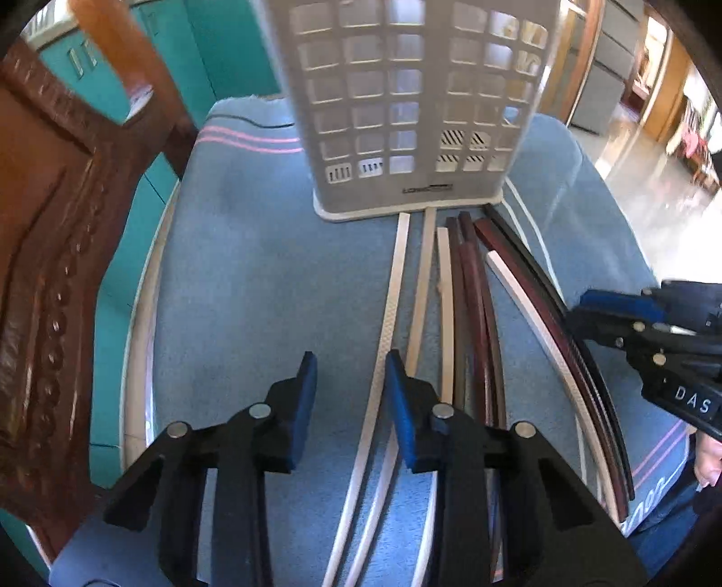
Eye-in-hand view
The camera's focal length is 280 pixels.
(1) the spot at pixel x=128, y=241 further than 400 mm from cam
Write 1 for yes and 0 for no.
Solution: 1
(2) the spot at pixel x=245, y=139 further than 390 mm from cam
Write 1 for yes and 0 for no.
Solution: 0
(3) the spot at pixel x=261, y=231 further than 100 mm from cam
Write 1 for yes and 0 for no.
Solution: 1
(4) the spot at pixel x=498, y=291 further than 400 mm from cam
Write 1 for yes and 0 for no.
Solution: 0
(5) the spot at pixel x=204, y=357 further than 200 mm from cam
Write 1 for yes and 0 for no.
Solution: 0
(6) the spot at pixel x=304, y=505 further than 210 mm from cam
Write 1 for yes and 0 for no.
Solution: 0
